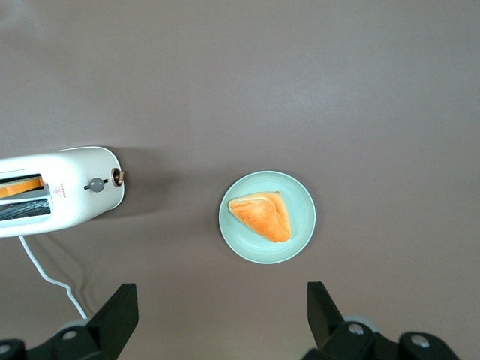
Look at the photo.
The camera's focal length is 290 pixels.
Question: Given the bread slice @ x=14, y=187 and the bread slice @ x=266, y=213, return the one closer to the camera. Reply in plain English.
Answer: Looks like the bread slice @ x=14, y=187.

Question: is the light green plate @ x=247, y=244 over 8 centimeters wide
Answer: Yes.

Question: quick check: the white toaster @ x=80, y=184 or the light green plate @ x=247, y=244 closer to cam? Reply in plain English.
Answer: The white toaster is in front.

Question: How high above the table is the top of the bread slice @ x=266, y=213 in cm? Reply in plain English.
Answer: Its top is 4.1 centimeters up.

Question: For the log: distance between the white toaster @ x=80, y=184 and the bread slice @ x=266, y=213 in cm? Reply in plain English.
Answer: About 33.4 centimeters.

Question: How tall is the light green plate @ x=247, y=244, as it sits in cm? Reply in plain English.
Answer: It stands 2.0 centimeters high.

